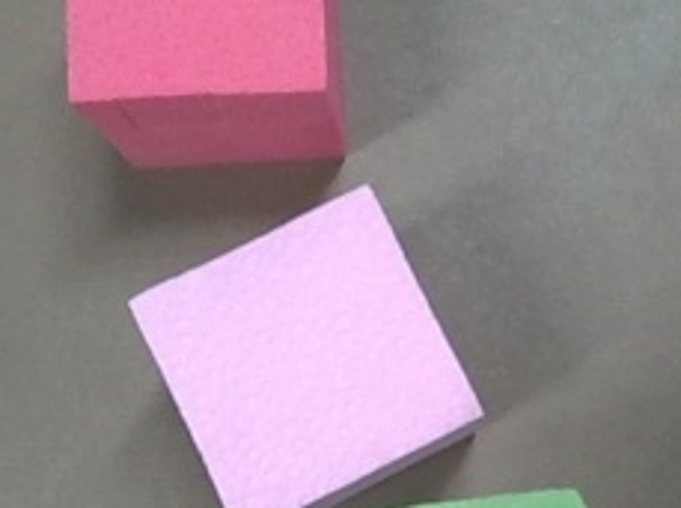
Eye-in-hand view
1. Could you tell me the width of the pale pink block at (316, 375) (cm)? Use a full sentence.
Width-wise, the pale pink block at (316, 375) comes in at 5.8 cm.
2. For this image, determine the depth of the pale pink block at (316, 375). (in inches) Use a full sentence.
The pale pink block at (316, 375) sits 10.1 in from the camera.
